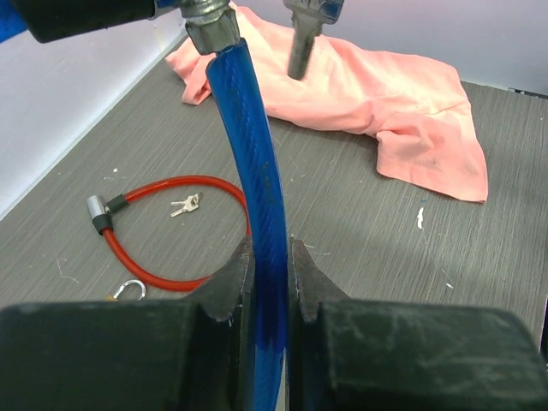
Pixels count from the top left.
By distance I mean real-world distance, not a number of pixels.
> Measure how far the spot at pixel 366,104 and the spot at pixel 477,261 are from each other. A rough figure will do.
251mm
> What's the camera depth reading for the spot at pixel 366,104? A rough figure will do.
477mm
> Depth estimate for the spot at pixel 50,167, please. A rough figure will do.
549mm
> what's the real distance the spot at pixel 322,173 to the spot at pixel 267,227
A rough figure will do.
390mm
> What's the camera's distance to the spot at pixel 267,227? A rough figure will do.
105mm
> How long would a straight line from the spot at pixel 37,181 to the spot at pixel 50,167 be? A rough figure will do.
31mm
